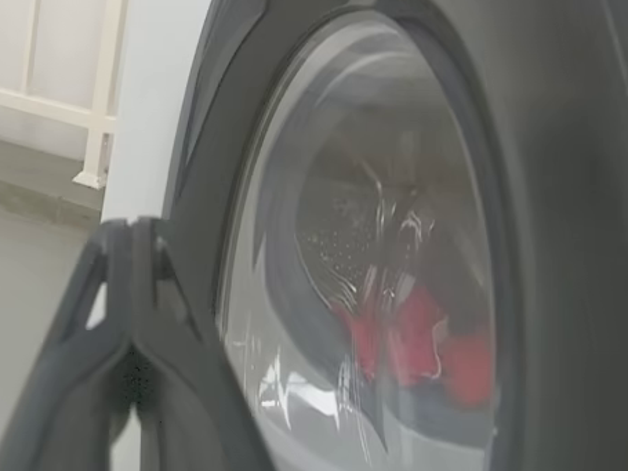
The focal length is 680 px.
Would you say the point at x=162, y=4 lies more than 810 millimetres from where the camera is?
No
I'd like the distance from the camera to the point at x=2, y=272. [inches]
Around 44.7 inches.
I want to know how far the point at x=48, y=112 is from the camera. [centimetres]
Roughly 123.5 centimetres.
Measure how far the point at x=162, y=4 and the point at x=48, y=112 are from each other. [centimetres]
Approximately 86.4 centimetres.
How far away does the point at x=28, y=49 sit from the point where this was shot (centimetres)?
That's 117.0 centimetres.
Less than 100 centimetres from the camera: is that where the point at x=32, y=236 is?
No
